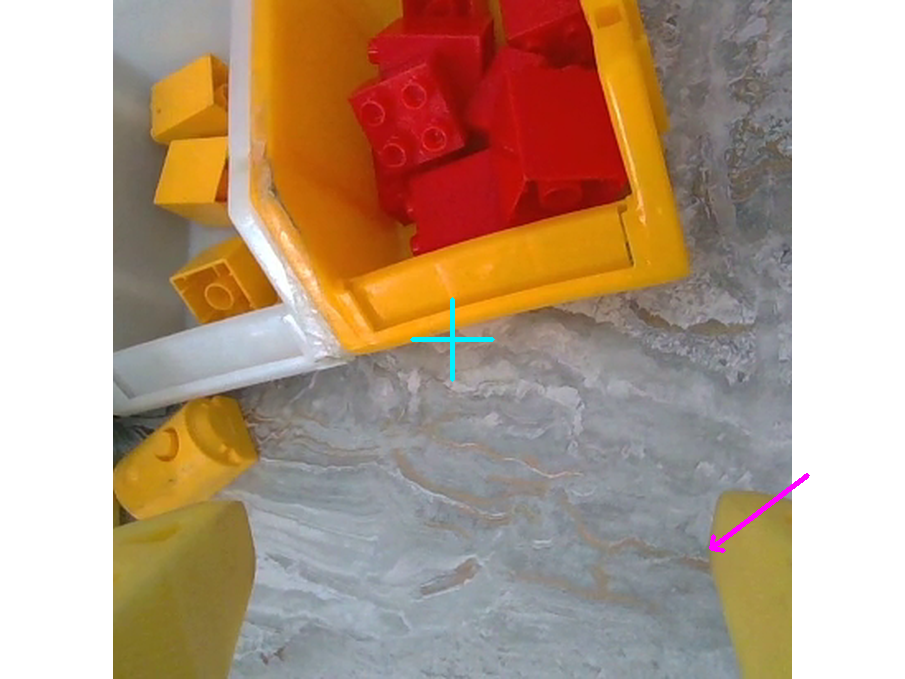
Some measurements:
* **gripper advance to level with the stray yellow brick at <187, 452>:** 13 centimeters.
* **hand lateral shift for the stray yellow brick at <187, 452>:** Left: 11 centimeters.
